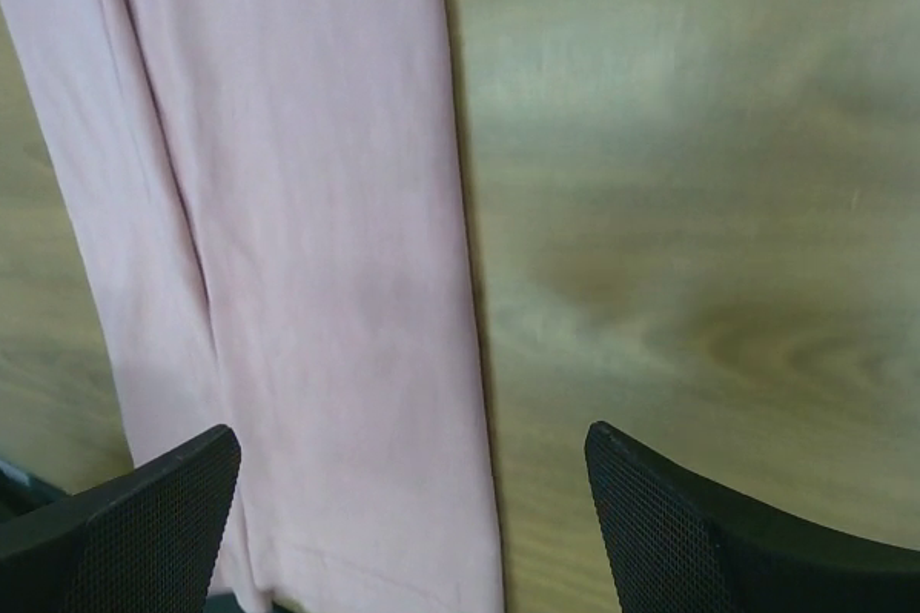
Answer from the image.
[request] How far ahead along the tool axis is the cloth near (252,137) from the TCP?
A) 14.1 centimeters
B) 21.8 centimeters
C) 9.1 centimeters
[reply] A)
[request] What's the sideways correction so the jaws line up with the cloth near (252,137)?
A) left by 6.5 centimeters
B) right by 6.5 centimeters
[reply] A)
